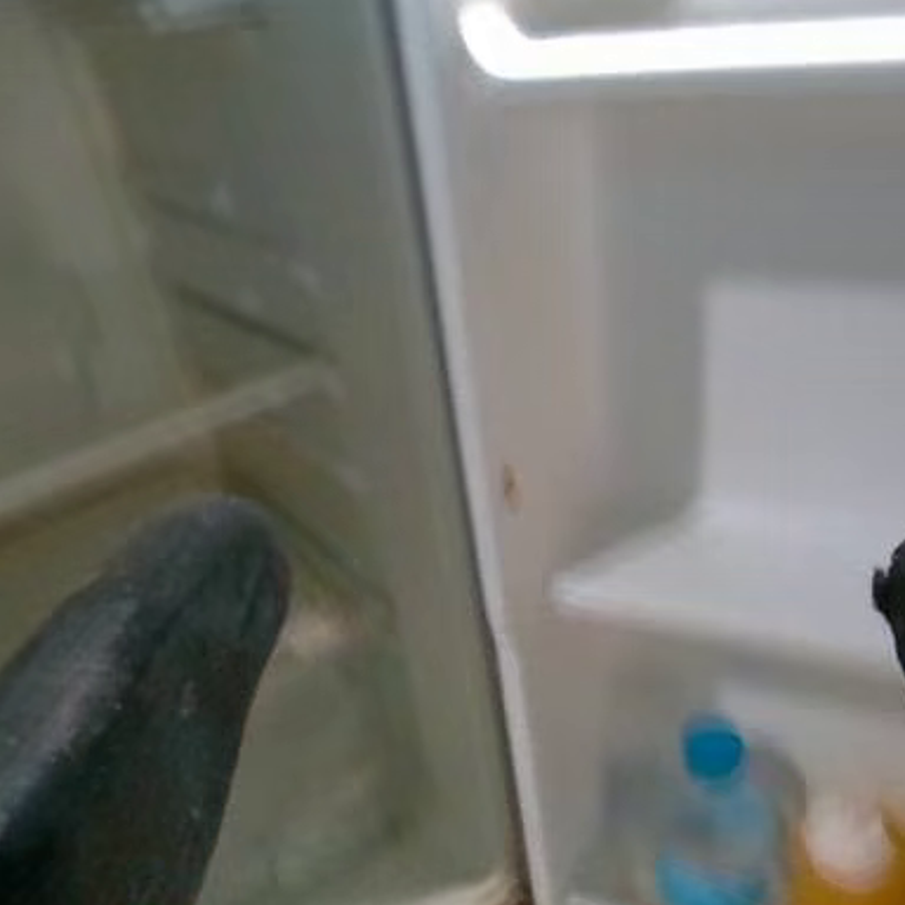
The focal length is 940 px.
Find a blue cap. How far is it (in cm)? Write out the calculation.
Position in the image: (710, 743)
Edges: (715, 717), (715, 781)
Span in the image = 781 - 717 = 64 px
Physical span: about 3.0 cm
Distance = focal length * physical span / span in the image = 940 * 3.0 / 64 = 44.1 cm
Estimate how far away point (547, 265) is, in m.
0.333
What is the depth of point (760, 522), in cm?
40.2
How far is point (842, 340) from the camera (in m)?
0.347
